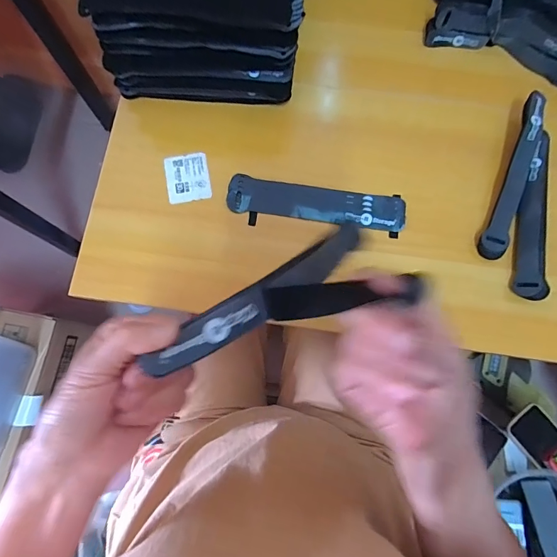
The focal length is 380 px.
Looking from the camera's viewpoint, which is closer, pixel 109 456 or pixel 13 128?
pixel 109 456

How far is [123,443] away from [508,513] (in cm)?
68.9

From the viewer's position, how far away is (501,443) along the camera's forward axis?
27.01 inches

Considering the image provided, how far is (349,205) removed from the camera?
43.9 centimetres

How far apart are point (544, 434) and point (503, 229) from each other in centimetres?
49.0

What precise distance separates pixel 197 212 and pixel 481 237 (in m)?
0.317

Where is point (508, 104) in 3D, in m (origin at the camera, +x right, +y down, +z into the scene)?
(0.282, -0.214, 0.472)

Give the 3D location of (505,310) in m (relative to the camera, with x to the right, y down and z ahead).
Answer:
(0.247, 0.035, 0.418)

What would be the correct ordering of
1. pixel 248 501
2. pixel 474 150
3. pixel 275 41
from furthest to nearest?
1. pixel 474 150
2. pixel 275 41
3. pixel 248 501

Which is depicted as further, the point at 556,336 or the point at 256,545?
the point at 556,336

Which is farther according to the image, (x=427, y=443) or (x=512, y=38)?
(x=512, y=38)

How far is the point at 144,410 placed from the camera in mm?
224

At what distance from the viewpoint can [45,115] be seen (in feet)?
3.370

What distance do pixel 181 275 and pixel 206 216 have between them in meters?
0.074

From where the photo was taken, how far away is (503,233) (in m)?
0.415

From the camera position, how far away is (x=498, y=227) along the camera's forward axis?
41.9cm

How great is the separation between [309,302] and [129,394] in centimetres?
11.0

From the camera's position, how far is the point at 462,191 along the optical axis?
456 millimetres

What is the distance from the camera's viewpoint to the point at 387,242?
1.413 feet

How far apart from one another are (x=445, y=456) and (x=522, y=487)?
0.572 m

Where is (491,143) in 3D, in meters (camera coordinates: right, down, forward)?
(0.259, -0.165, 0.466)

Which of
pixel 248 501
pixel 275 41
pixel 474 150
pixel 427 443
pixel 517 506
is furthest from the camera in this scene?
pixel 517 506

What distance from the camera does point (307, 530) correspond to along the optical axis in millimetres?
244
